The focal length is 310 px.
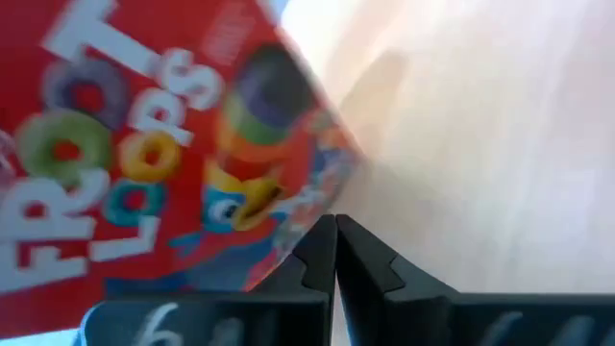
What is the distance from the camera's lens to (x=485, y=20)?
0.13 metres

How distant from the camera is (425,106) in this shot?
0.433ft

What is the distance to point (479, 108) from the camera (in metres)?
0.12

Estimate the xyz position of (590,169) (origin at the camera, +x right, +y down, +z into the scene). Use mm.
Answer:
(94, -2, 103)

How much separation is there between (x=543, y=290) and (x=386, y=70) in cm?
10.4

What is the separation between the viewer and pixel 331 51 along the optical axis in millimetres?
159

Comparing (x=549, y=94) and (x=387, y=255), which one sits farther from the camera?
(x=549, y=94)

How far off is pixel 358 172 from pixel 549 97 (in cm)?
7.6

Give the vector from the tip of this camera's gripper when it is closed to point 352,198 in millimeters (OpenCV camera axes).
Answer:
(8, -9, 23)

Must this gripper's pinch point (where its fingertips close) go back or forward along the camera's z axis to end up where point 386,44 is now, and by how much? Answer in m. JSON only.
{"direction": "forward", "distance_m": 0.038}

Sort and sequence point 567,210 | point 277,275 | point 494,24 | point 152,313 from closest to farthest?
point 152,313
point 277,275
point 567,210
point 494,24

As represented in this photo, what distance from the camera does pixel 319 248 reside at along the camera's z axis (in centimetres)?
7.7

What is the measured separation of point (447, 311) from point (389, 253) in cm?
3.8

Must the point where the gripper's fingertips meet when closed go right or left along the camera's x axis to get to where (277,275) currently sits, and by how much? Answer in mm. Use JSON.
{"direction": "left", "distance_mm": 17}

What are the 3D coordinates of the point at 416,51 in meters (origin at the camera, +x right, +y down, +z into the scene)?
(0.049, -0.057, 0.141)

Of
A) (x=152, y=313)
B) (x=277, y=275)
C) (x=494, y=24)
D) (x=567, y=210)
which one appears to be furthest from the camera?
(x=494, y=24)

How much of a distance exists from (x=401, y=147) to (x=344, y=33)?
0.233ft

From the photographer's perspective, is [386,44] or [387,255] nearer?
[387,255]

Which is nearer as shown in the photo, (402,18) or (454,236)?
(454,236)

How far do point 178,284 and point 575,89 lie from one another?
151 mm

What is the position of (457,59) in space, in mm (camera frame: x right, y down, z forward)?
(64, -50, 133)

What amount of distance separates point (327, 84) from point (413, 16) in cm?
5.1

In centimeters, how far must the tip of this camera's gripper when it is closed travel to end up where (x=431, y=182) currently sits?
4.3

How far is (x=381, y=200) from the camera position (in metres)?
0.13

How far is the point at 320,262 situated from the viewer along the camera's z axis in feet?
0.23

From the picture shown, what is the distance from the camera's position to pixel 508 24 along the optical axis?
12.8cm

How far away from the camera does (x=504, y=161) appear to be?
11.4 centimetres
